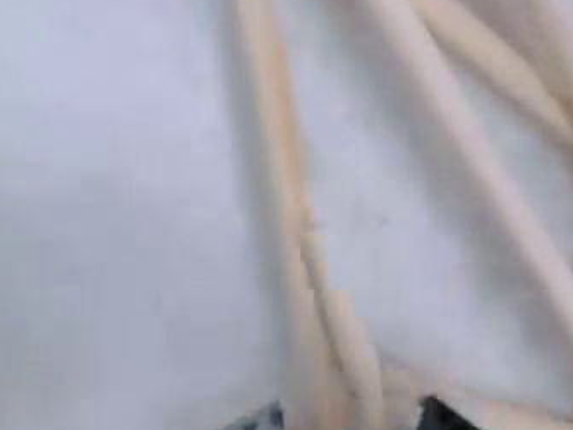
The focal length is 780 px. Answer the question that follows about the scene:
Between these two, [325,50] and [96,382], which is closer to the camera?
[325,50]

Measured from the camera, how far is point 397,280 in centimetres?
11.0

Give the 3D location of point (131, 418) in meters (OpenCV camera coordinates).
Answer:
(-0.024, 0.032, 0.120)

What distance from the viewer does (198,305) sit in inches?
4.42

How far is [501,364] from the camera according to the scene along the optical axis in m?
0.115

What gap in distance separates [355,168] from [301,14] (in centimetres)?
2.1

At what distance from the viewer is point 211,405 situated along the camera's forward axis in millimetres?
119

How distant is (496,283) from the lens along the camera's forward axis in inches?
4.33

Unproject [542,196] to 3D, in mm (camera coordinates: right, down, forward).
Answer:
(34, -3, 105)

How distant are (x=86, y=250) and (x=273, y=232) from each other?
26 millimetres

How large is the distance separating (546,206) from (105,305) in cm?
6.3

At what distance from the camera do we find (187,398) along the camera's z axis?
0.389 feet

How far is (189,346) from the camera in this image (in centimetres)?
11.5

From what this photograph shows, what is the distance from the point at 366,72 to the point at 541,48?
0.071ft

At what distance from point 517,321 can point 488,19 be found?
0.043 meters

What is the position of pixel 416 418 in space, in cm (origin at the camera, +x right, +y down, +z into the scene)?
(2.0, 3.2, 12.0)

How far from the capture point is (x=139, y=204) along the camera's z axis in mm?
106

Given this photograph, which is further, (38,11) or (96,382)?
(96,382)

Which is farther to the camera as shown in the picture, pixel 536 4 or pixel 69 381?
pixel 69 381

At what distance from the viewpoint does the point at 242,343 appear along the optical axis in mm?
115

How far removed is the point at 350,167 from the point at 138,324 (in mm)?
39
